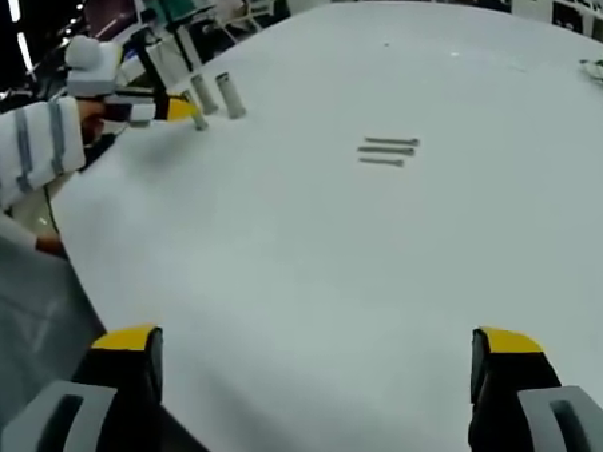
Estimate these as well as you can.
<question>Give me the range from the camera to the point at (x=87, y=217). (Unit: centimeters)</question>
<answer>32.3cm.</answer>
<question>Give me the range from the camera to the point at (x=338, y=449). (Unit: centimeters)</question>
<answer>11.6cm.</answer>
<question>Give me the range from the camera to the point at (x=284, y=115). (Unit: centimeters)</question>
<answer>33.2cm.</answer>
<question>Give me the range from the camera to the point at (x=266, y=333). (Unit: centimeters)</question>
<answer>17.1cm.</answer>
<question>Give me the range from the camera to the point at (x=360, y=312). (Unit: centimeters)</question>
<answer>16.5cm.</answer>
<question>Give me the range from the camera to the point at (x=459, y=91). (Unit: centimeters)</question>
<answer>28.4cm.</answer>
